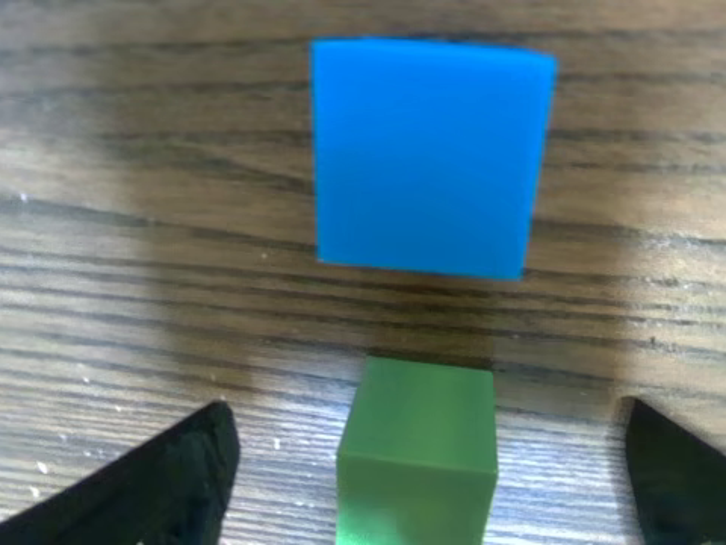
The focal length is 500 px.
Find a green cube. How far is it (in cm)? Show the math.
Position in the image: (419, 445)
Opposite edges: (338, 451), (496, 451)
Span in the image = 496 − 338 = 158 px
Real span ≈ 2.6 cm
Depth = focal length × real span / span in the image = 500 × 2.6 / 158 = 8.2 cm
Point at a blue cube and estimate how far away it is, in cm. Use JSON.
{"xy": [433, 159], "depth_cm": 5.7}
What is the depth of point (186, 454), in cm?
7.8
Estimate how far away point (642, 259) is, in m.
0.09
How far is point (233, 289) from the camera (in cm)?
9.9
